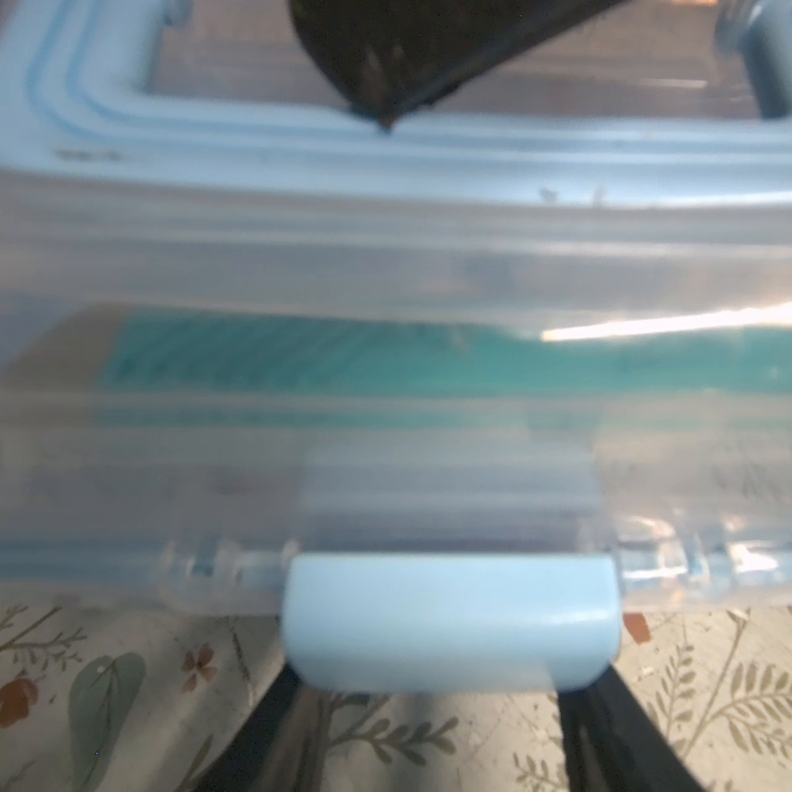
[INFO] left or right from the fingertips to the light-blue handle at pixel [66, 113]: left
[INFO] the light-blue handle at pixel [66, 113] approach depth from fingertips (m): 0.006
